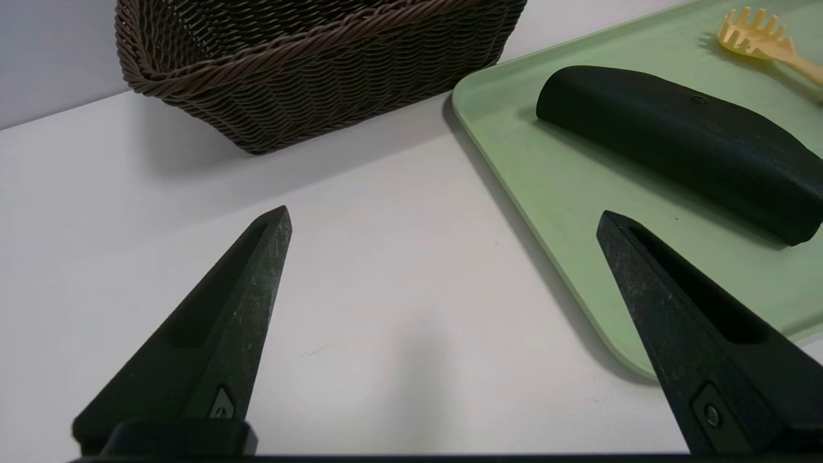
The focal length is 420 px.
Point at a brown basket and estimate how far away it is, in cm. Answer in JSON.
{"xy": [281, 69], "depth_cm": 25.8}
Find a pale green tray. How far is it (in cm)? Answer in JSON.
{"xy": [567, 181], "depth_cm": 28.5}
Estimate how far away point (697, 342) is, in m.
0.077
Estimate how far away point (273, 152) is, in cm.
34.1
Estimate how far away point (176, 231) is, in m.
0.307
